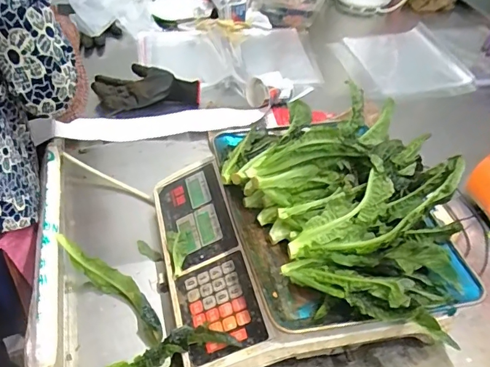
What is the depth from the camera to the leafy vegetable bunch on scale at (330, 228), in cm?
50.7
